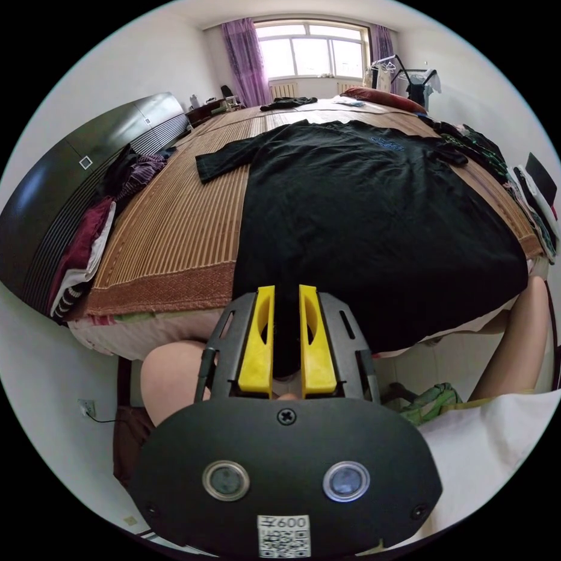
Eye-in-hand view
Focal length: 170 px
the spot at (410, 377) vs the spot at (284, 210) nearer = The spot at (284, 210).
more distant of the spot at (229, 283) / the spot at (192, 174) = The spot at (192, 174).
more distant: the spot at (268, 428) or the spot at (253, 266) = The spot at (253, 266).
the spot at (232, 205) distance from viewpoint = 0.31 m.
the spot at (410, 377) / the spot at (229, 283) distance = 0.90 m.
